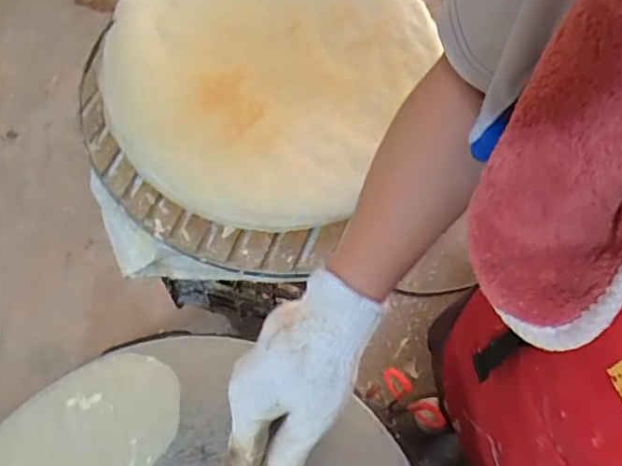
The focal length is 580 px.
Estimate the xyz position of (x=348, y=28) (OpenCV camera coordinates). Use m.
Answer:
(0.044, -0.240, 0.677)

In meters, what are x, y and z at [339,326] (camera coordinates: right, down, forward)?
(0.019, 0.060, 0.369)

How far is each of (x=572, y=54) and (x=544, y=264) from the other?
0.103 m

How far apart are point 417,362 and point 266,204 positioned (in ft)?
3.070

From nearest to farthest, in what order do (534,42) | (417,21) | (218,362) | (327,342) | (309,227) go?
1. (534,42)
2. (327,342)
3. (218,362)
4. (309,227)
5. (417,21)

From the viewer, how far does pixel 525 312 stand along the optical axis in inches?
10.16

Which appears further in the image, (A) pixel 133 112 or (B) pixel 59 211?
(B) pixel 59 211

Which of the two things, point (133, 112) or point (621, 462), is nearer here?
point (621, 462)

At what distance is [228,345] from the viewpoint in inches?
19.43

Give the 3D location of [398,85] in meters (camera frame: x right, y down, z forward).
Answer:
(0.101, -0.170, 0.663)

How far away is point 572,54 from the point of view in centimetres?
19.7

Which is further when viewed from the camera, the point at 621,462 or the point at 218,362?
the point at 218,362

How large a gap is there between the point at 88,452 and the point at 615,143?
1.385ft

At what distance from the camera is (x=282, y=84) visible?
2.085 feet

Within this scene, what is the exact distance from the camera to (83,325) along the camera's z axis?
145.5 centimetres

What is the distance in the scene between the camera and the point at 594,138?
199 mm

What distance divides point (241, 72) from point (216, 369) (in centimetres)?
32.9

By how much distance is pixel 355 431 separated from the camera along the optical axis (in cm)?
45.1

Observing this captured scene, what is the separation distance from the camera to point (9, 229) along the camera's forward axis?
1621 millimetres

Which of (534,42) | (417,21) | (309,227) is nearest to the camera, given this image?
(534,42)

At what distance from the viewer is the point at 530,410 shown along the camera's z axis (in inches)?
19.37

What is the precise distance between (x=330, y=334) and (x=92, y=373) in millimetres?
227

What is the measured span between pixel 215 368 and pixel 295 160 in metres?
0.228
